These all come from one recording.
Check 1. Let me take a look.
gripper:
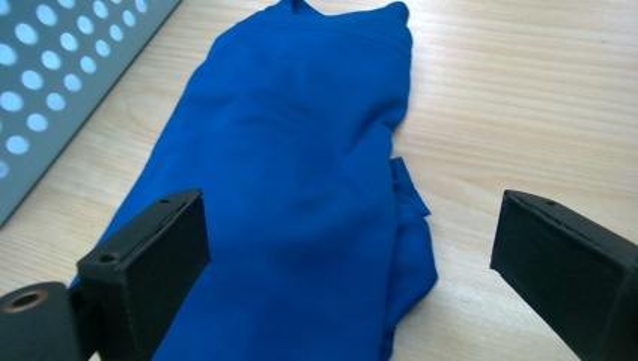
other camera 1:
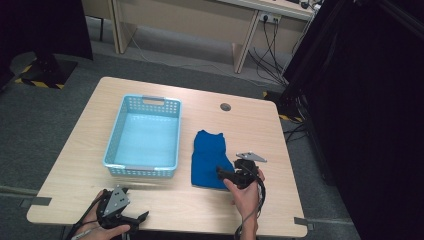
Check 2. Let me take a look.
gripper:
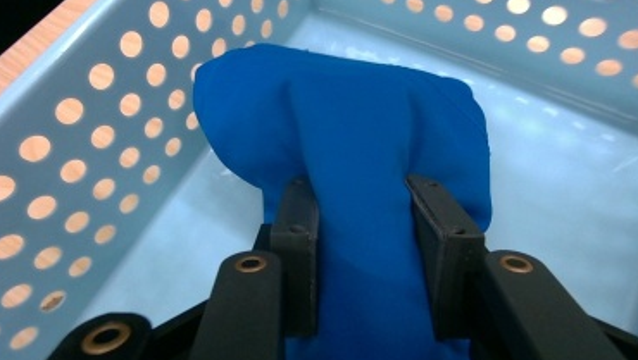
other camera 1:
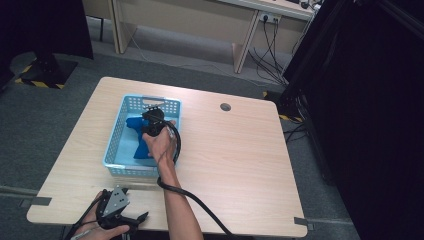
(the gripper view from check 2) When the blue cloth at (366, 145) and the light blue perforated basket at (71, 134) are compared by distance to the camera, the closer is the blue cloth.
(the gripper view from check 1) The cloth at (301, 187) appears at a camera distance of 13.2 centimeters.
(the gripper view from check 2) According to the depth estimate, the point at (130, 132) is 14.1 centimeters from the camera.
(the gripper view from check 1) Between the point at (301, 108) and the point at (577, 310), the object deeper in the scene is the point at (301, 108).
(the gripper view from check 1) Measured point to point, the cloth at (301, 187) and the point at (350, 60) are 8.4 centimeters apart.
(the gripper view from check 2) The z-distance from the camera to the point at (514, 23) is 16.2 centimeters.
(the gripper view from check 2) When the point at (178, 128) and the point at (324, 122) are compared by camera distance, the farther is the point at (178, 128).
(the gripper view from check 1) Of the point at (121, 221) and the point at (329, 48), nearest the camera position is the point at (121, 221).
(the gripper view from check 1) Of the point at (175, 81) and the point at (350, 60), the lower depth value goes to the point at (350, 60).
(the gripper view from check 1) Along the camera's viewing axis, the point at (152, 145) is 18.6 centimeters out.
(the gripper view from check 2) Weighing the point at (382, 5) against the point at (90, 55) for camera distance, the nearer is the point at (90, 55).
